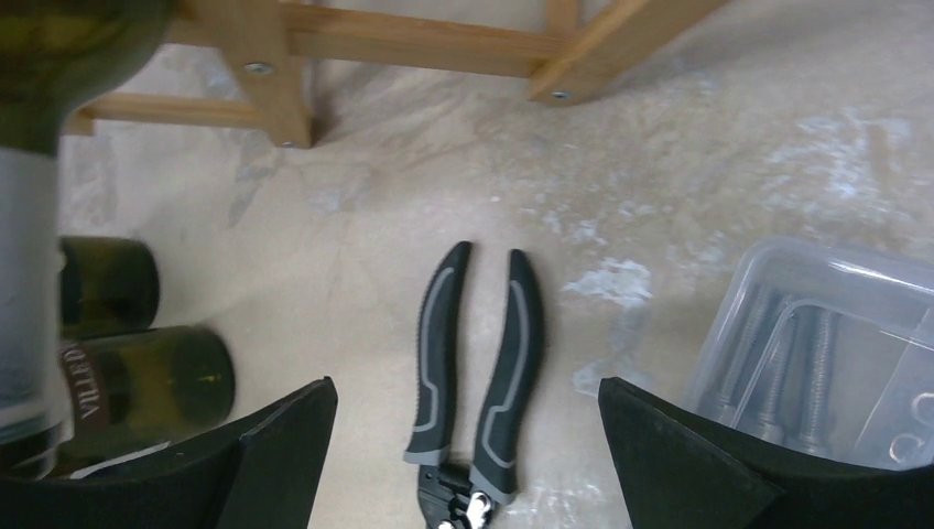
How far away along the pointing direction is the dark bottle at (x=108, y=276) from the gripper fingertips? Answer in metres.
Roughly 0.152 meters.
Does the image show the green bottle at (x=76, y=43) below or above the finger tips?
The green bottle at (x=76, y=43) appears above the finger tips in the image.
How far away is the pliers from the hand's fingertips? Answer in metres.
It's 0.090 meters.
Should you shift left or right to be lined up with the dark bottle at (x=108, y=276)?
That's left.
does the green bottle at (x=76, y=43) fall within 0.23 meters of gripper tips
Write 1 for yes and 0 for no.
1
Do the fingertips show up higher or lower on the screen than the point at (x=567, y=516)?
In the picture, the fingertips appear higher than the point at (x=567, y=516).
